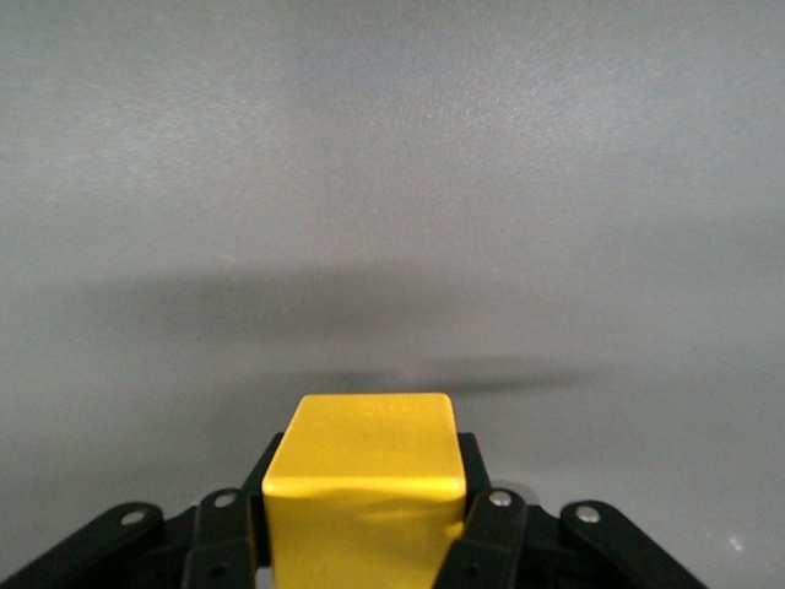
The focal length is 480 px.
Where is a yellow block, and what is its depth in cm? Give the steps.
Position in the image: (363, 485)
Endpoints: (263, 490), (465, 490)
Size in pixels = 465 − 263 = 202 px
Physical size ≈ 4.9 cm
Depth = focal length × physical size ÷ size in pixels = 480 × 4.9 ÷ 202 = 11.6 cm
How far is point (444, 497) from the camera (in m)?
0.11
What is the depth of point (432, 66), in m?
0.19
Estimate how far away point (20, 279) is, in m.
0.21
